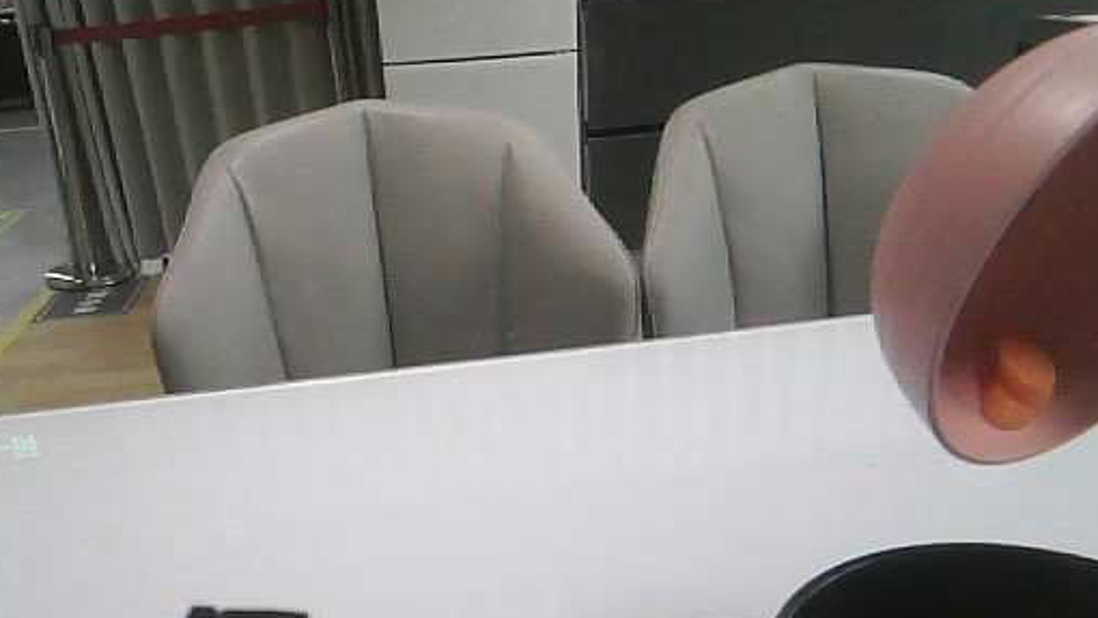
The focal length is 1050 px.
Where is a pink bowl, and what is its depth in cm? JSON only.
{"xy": [982, 250], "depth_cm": 26.6}
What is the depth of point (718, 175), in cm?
114.5
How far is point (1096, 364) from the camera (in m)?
0.35
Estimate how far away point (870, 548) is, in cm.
58.6
